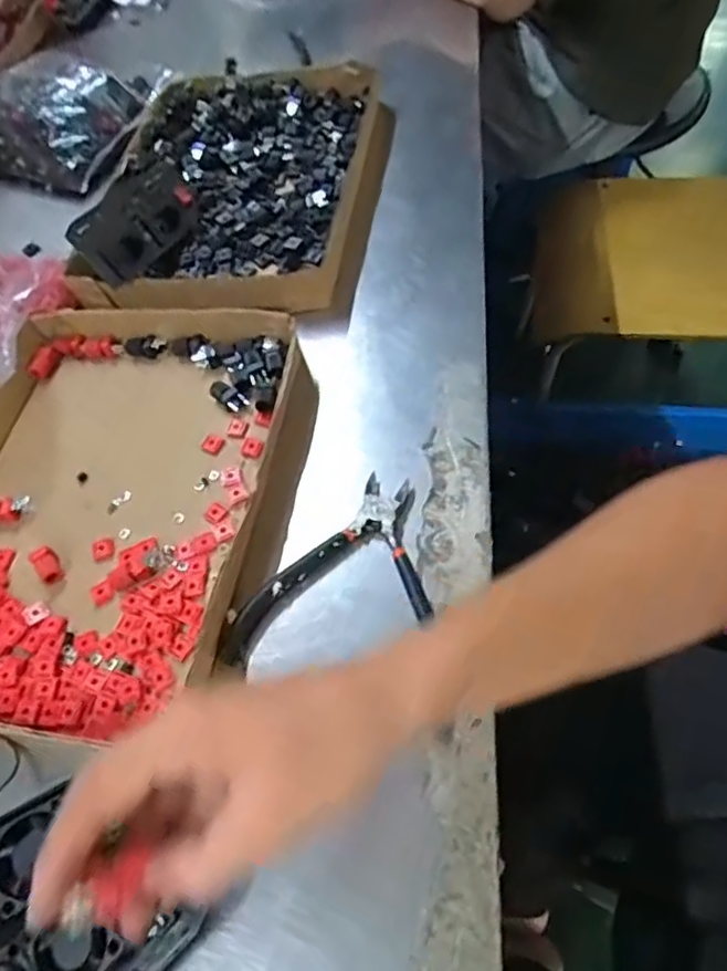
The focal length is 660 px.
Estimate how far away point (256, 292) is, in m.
0.57
